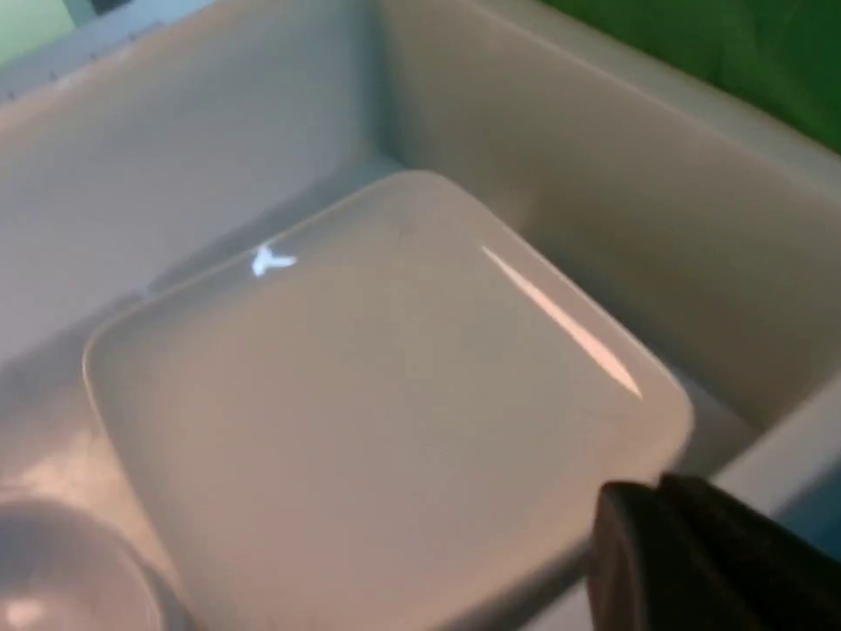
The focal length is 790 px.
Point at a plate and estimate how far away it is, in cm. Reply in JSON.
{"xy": [367, 402], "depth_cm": 38.9}
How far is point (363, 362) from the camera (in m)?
0.404
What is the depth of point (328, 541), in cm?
34.9
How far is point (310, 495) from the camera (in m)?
0.363
